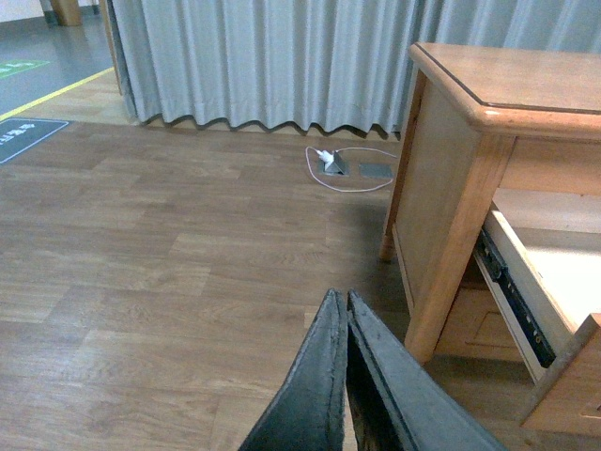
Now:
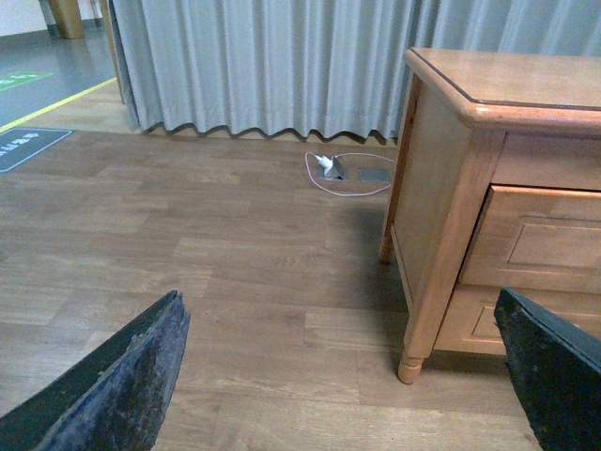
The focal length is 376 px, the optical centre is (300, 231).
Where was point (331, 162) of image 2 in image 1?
[331, 156]
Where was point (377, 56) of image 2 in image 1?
[379, 49]
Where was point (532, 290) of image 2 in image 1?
hidden
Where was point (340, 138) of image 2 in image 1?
[341, 132]
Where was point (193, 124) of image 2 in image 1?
[192, 116]
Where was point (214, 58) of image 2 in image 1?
[214, 49]
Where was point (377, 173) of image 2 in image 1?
[378, 168]
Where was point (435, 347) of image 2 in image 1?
[435, 351]
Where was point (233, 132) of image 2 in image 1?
[232, 124]
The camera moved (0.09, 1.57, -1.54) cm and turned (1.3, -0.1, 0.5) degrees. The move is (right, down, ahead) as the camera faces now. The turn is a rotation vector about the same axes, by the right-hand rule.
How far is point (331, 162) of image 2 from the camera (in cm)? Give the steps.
In image 1: (331, 156)
Lens distortion: small
Without the rotation = (331, 156) rotated by (-1.3, 0.1, -0.5) degrees = (331, 165)
Parallax in y = 165 − 162 = 3 px, too small to triangulate
Depth by eye ≈ 153.4 cm
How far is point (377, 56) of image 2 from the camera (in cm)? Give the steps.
In image 1: (379, 49)
Lens distortion: small
Without the rotation = (379, 49) rotated by (-1.3, 0.1, -0.5) degrees = (377, 59)
Parallax in y = 59 − 56 = 3 px, too small to triangulate
Depth by eye ≈ 156.9 cm
